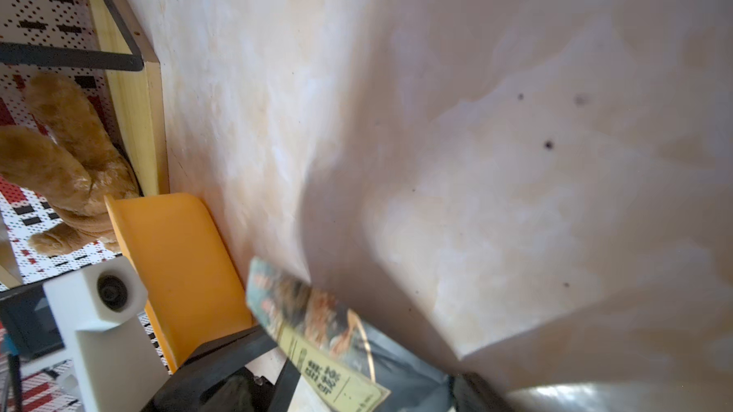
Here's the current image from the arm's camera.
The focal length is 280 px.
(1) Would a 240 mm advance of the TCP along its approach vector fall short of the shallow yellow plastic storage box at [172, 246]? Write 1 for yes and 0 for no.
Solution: 0
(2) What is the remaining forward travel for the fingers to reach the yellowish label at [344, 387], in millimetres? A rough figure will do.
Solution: 11
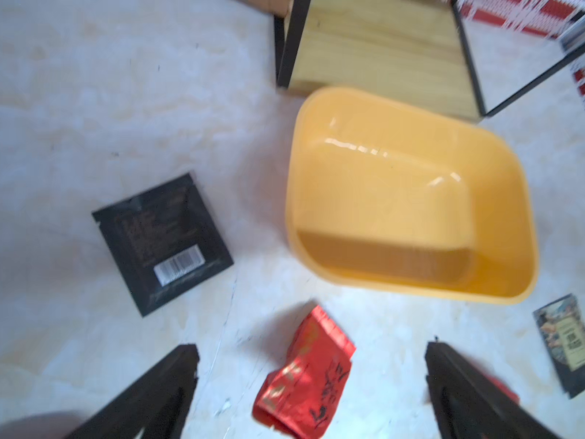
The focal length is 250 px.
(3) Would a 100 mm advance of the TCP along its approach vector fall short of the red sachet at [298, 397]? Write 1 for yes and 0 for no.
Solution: 0
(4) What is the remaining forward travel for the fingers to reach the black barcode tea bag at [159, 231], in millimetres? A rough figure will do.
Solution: 118
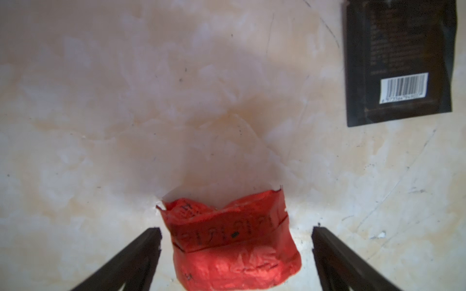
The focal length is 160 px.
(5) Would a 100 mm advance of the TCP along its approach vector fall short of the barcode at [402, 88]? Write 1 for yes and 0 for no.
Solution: 0
